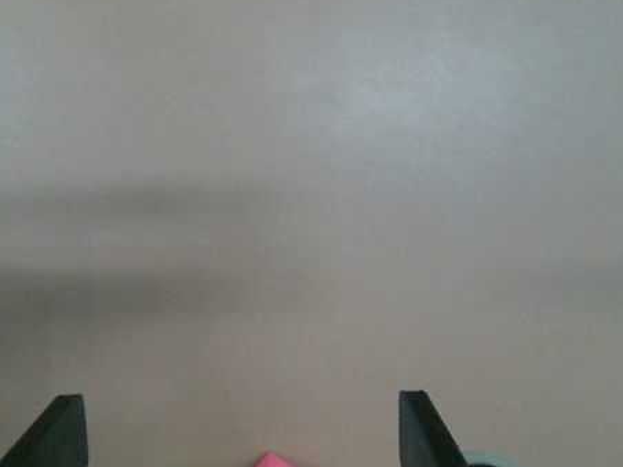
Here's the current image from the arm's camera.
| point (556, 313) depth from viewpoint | 511 mm |
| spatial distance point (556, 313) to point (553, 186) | 119 mm |
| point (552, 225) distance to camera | 495 mm |
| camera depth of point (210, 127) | 462 mm |
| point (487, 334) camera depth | 511 mm |
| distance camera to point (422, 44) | 461 mm |
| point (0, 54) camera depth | 440 mm |
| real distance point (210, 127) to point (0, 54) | 194 mm |
